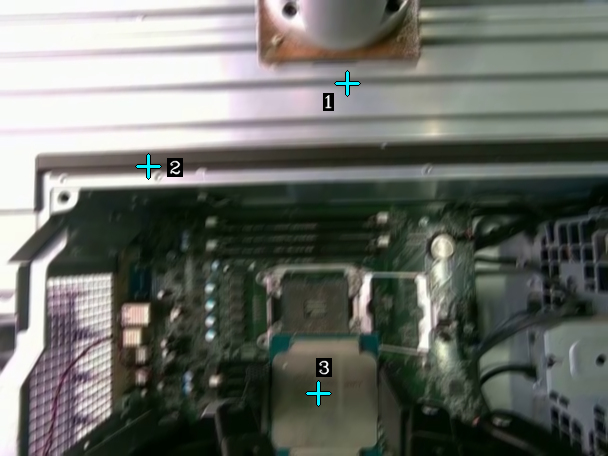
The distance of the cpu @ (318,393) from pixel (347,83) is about 30.2 cm.
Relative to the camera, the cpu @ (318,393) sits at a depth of 15.3 cm.
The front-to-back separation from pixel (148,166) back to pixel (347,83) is 17.4 cm.
